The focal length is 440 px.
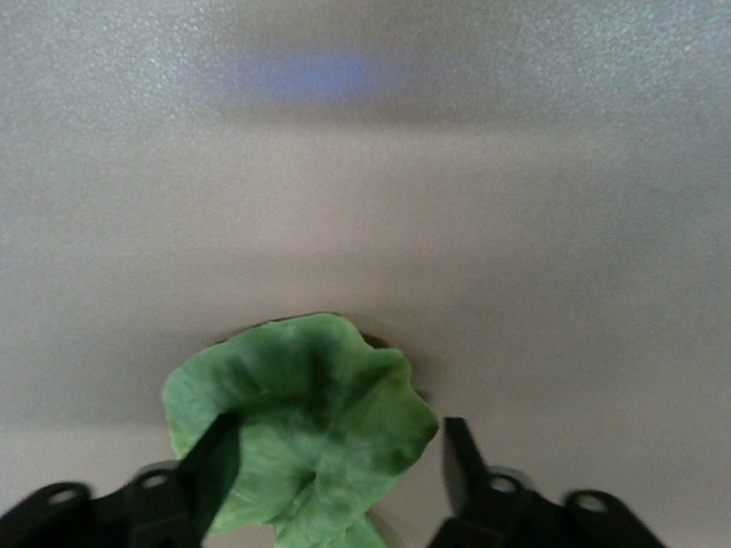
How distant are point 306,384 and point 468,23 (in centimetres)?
11.1

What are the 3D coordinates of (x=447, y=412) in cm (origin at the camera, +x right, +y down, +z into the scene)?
(2.9, 4.9, 16.3)

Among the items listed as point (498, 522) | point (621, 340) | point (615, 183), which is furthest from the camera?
point (621, 340)

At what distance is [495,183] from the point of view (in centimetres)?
12.4

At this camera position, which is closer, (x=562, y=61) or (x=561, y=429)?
(x=562, y=61)

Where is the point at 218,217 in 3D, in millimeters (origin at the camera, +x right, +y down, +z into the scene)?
(-43, -18, 126)

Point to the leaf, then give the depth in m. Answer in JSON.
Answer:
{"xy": [303, 424], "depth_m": 0.147}

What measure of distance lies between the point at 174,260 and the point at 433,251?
78mm

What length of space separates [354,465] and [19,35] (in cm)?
14.6

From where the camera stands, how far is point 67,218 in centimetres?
12.5

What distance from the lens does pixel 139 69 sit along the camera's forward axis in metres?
0.109

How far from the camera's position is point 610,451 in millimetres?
175

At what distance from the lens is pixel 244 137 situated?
0.117 meters

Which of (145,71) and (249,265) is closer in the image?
(145,71)

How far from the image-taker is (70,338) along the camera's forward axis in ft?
0.472

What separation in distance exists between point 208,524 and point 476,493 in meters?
0.078

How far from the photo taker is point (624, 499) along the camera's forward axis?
0.188 m

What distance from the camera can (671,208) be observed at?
0.129 meters
